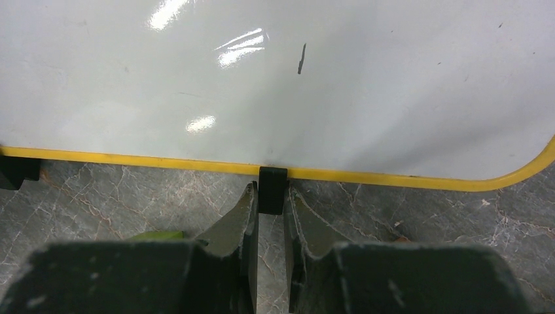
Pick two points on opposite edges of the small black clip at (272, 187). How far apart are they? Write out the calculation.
Real size ≈ 2.5 cm
Edges: (271, 214), (274, 167)
Size in the image = √((274 − 271)² + (214 − 167)²) = 47 px
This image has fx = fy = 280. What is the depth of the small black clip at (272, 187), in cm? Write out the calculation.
Depth = focal length × real size / size in the image = 280 × 2.5 / 47 = 14.9 cm
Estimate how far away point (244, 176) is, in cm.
16.6
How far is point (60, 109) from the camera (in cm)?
15.9
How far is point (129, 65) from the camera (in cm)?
15.3
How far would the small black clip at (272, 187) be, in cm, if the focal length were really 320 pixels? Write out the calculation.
Depth = focal length × real size / size in the image = 320 × 2.5 / 47 = 17.0 cm
